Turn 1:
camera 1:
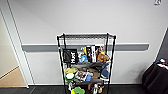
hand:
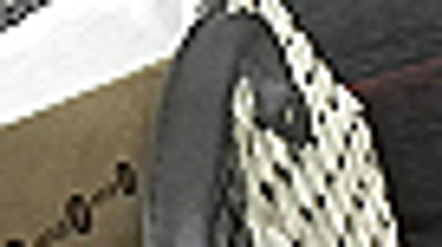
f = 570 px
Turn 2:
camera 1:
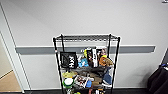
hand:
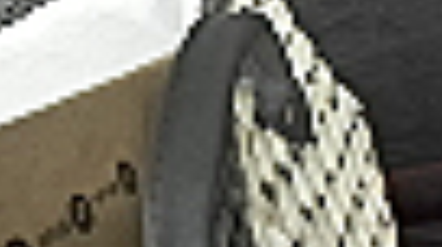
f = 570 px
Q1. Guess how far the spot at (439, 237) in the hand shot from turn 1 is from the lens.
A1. 77.7cm.

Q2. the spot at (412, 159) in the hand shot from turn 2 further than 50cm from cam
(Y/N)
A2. Y.

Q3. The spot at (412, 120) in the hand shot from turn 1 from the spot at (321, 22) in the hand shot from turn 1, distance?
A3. 18.8cm.

